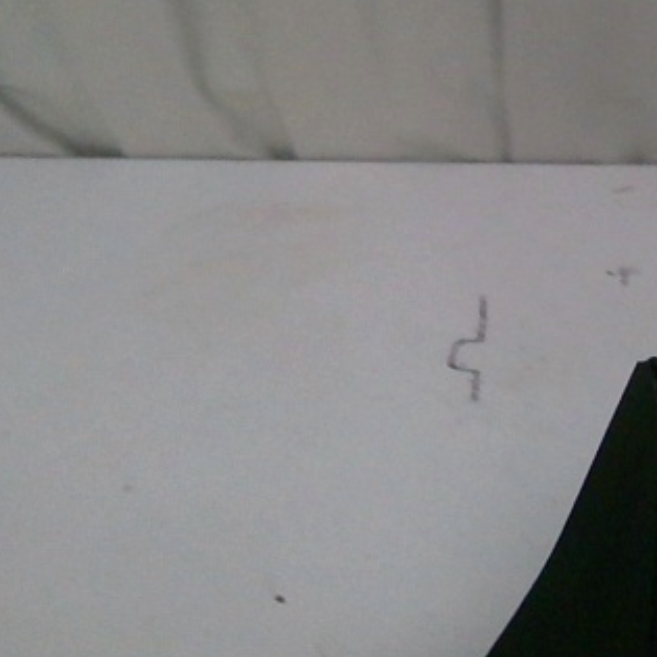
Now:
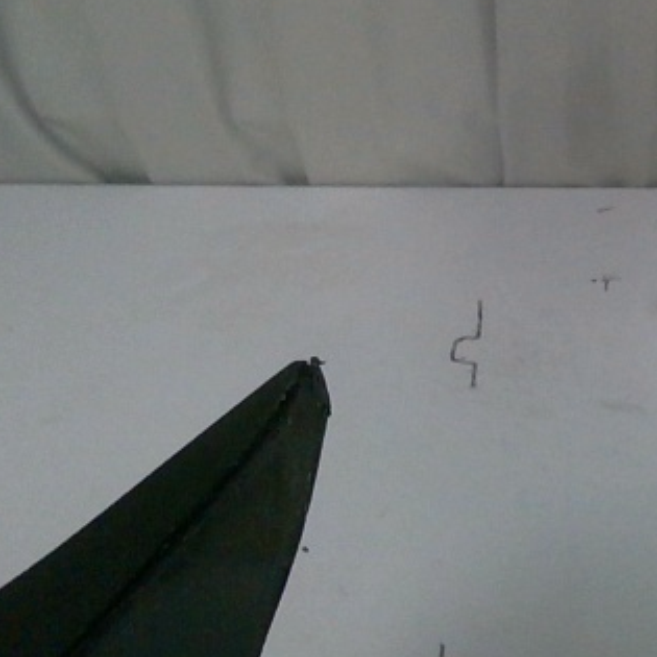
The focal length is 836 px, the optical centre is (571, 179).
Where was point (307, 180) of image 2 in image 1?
[294, 154]
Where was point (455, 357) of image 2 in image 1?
[455, 364]
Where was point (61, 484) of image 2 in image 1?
[7, 515]
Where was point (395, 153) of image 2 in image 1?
[390, 126]
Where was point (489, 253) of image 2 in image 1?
[493, 240]
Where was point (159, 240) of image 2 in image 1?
[131, 223]
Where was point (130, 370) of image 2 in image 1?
[92, 375]
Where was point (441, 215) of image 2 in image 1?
[441, 196]
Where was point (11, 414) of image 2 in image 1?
out of view
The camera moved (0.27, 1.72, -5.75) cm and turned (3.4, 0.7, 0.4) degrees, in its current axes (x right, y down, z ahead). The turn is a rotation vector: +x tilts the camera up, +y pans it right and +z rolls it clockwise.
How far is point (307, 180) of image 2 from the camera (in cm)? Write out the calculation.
Match in image 1: (294, 154)
Lens distortion: small
Without the rotation = (294, 154) rotated by (-3.4, -0.7, -0.4) degrees = (283, 206)
Shift in y = 206 - 180 = 26 px
Pixels from centre = 206 - 179 = 27 px
Depth = (focal length · move down - pixels from centre · move ahead) / shift = (836 · 1.72 - 27 · (-5.75)) / 26 = (1437.92 - (-155.25)) / 26 = 1593.17 / 26 = 61.3 cm
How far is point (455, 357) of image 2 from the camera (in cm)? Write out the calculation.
Match in image 1: (455, 364)
Lens distortion: small
Without the rotation = (455, 364) rotated by (-3.4, -0.7, -0.4) degrees = (444, 418)
Shift in y = 418 - 357 = 61 px
Pixels from centre = 418 - 179 = 239 px
Depth = (focal length · move down - pixels from centre · move ahead) / shift = (836 · 1.72 - 239 · (-5.75)) / 61 = (1437.92 - (-1374.25)) / 61 = 2812.17 / 61 = 46.1 cm
